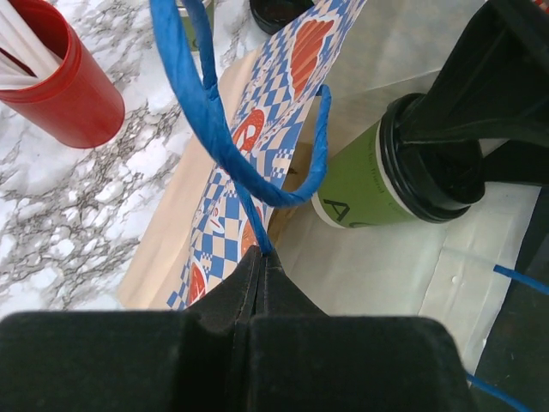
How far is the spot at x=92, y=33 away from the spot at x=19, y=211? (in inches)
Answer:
The distance is about 10.7 in.
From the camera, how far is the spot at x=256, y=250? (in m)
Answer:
Close to 0.134 m.
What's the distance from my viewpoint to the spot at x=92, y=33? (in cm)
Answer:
Its depth is about 48.5 cm.
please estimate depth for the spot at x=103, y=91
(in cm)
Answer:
About 40.1 cm from the camera.
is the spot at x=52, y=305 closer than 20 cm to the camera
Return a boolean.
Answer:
False
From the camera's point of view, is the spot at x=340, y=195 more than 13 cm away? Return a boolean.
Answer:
True
